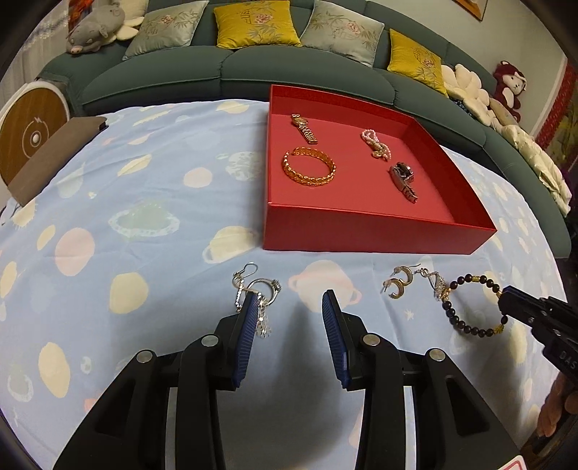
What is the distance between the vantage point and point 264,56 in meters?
0.64

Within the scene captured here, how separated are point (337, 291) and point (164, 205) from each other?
162 millimetres

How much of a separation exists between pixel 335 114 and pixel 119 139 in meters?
0.32

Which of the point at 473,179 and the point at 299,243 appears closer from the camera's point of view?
the point at 299,243

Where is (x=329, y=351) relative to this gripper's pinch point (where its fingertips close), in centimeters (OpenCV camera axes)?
(2.6, 3.6, 0.2)

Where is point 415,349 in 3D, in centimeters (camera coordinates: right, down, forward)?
(9.6, 8.1, 13.9)

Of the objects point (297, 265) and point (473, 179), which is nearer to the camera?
point (297, 265)

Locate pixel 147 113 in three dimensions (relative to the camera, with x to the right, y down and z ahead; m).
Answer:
(-0.236, -0.213, 0.267)

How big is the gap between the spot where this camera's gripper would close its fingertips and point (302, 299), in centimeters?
2.2

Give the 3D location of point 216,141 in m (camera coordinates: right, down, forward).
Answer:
(-0.087, -0.120, 0.235)

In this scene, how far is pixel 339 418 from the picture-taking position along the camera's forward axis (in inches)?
4.18

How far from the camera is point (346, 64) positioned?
2.349ft

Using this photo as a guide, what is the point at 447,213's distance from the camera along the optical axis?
0.23 m

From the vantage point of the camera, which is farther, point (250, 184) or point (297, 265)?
point (250, 184)

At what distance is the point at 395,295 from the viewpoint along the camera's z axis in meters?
0.16

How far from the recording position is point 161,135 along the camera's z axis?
22.8 centimetres

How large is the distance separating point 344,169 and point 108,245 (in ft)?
0.82

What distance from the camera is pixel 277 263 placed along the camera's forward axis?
16.2cm

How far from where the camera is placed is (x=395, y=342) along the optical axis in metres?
0.14

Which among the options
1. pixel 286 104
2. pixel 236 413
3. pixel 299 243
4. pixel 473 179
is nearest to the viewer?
pixel 236 413

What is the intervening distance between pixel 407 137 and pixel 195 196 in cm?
34.0

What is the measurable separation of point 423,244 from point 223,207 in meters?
0.18

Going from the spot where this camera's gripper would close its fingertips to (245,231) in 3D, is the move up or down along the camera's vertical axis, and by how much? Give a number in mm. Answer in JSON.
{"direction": "up", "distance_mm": 44}

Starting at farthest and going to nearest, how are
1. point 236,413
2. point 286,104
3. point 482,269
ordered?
point 286,104
point 482,269
point 236,413

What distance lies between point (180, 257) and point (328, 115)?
286 millimetres

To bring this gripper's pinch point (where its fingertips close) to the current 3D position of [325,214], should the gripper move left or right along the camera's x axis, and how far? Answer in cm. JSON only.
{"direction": "right", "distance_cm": 2.1}

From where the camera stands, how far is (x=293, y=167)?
225mm
